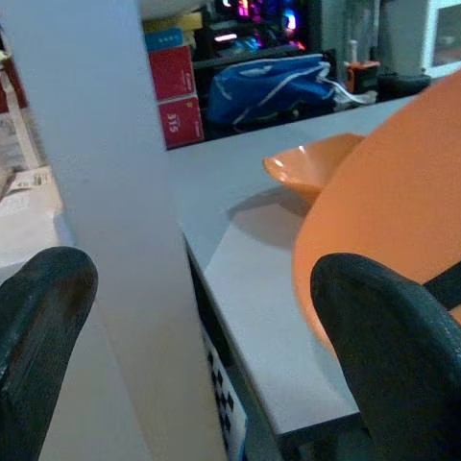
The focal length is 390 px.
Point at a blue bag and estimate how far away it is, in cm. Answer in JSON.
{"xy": [252, 90], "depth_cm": 94.7}
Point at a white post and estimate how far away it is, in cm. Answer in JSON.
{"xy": [79, 50], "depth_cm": 28.2}
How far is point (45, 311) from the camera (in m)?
0.073
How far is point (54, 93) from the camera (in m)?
0.292
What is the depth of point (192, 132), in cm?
92.0
